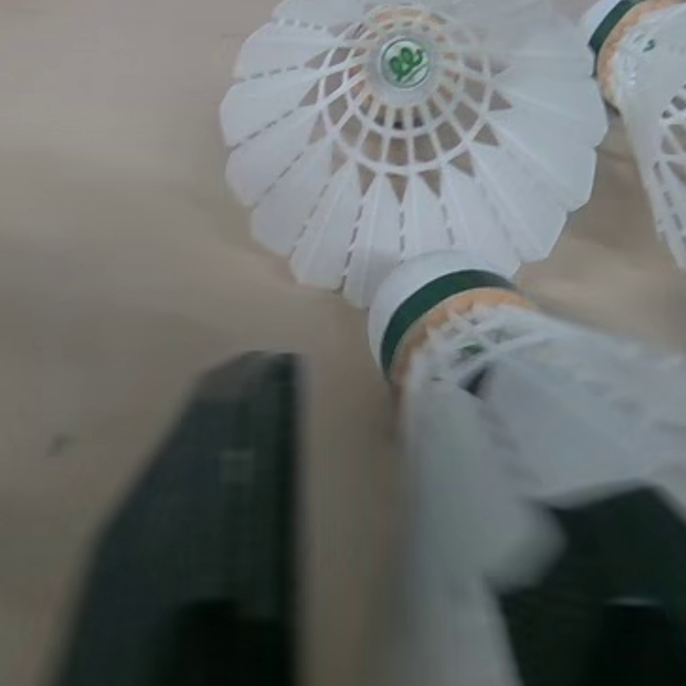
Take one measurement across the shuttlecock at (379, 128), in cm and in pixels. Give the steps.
Actual size ≈ 7.6 cm
Opposite edges: (229, 161), (590, 82)
Size in the image = √((590 - 229)² + (161 - 82)²) = 370 px
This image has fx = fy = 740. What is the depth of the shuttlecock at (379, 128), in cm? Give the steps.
Distance = focal length · actual size / size in the image = 740 · 7.6 / 370 = 15.2 cm
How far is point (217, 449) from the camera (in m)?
0.068
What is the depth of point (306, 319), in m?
0.139
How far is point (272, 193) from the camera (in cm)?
14.8
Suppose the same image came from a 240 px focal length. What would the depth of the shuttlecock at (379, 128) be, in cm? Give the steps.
Distance = focal length · actual size / size in the image = 240 · 7.6 / 370 = 4.9 cm
